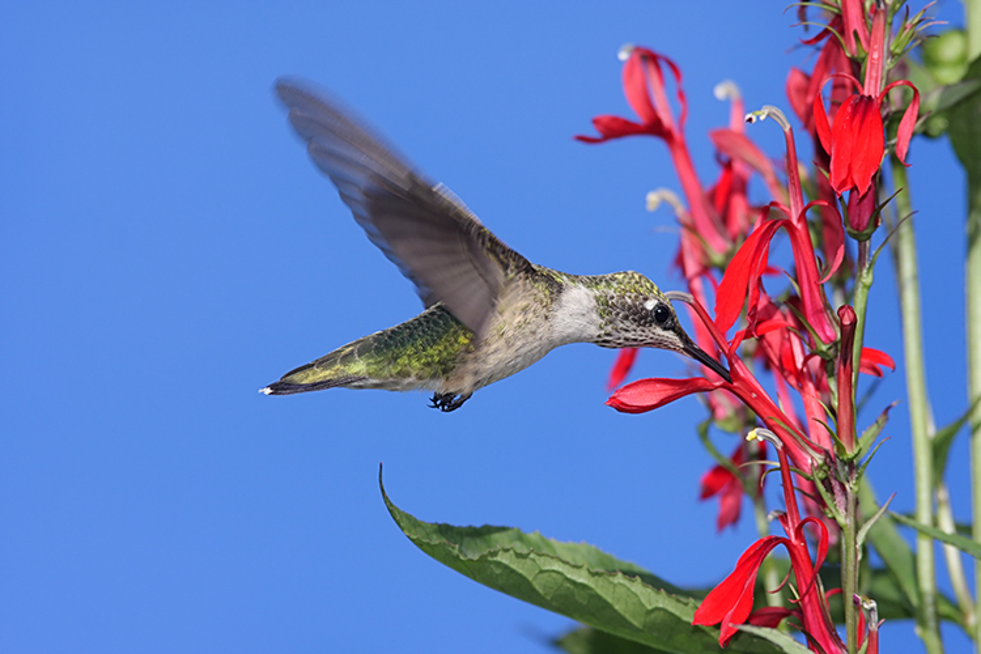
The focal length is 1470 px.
- Could you estimate how far the red tubular flower @ x=738, y=386 is from the camera?
(A) 29 mm
(B) 130 mm
(C) 275 mm
(D) 62 mm
- (C) 275 mm
